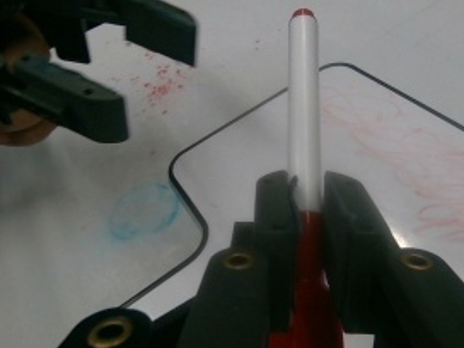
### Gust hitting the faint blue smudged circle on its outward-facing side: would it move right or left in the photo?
right

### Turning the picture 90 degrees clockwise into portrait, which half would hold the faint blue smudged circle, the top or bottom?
top

